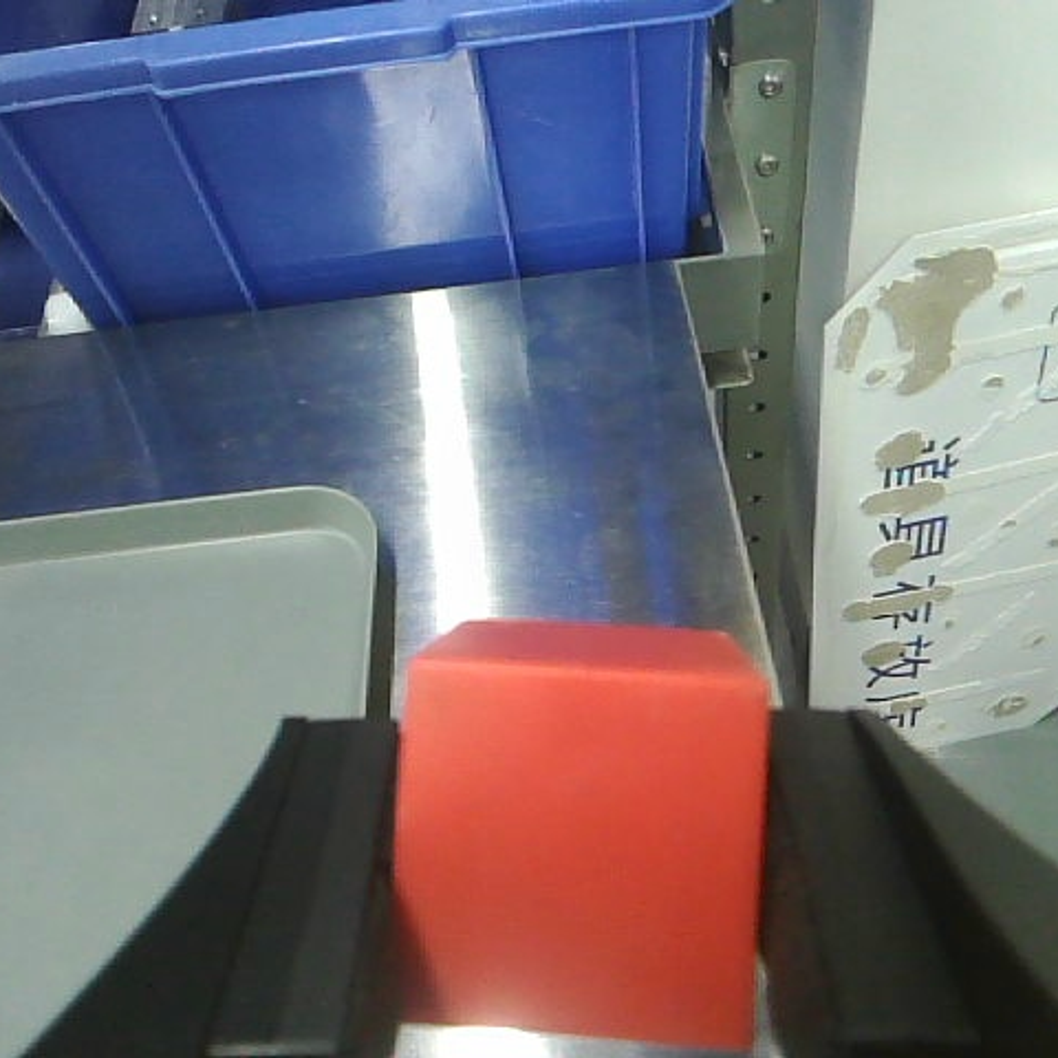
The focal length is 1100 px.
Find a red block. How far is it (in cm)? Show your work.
Pixel: (583, 761)
Opposite edges: (398, 823), (761, 841)
Span in pixels = √((761 − 398)² + (841 − 823)²) = 363 px
Actual span ≈ 3.2 cm
Distance = focal length × actual span ÷ span in pixels = 1100 × 3.2 ÷ 363 = 9.7 cm
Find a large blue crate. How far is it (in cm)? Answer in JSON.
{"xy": [314, 148], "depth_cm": 48.3}
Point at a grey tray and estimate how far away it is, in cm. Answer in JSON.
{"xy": [87, 673], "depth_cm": 39.0}
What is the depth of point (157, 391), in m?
0.502
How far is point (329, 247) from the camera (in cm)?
53.0
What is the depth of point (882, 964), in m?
0.081
